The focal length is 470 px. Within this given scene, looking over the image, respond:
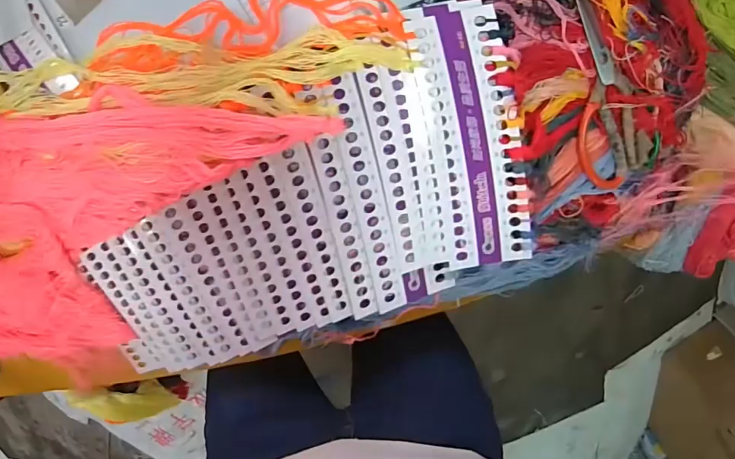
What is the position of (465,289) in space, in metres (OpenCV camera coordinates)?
(0.112, 0.067, 0.518)

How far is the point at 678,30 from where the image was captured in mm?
377

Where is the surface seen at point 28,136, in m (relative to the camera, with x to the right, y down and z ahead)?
(-0.333, -0.089, 0.368)

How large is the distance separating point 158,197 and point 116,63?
142 millimetres

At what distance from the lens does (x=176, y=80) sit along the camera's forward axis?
397 mm

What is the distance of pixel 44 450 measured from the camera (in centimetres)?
136.8

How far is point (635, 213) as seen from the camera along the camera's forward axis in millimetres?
478

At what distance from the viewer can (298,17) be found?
394 mm

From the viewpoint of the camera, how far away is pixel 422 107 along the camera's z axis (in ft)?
1.354

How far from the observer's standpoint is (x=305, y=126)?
1.310 feet

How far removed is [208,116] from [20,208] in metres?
0.252

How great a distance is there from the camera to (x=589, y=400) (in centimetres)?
156.3

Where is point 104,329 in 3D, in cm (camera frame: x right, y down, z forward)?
(-30.0, 12.5, 47.5)

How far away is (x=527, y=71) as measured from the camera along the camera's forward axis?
16.20 inches
